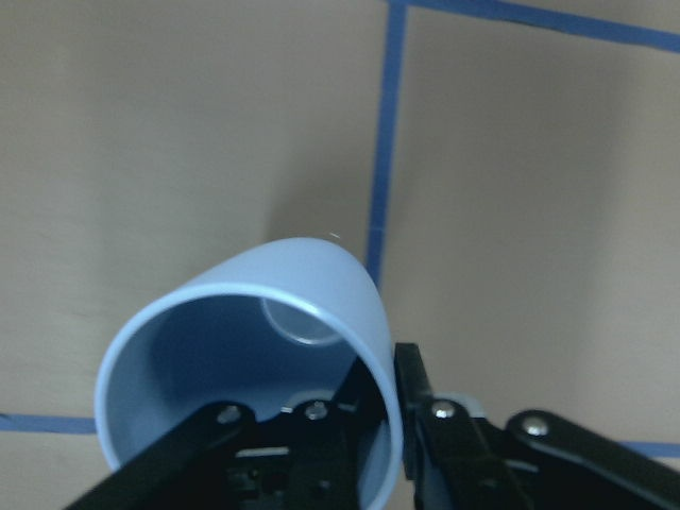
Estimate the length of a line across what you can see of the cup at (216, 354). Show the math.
Real size ≈ 7.1 cm
Edge pixels: (114, 338), (395, 382)
Size in the image = √((395 − 114)² + (382 − 338)²) = 284 px
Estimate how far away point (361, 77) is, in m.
0.243
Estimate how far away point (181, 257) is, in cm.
24.3
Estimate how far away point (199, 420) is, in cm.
10.6
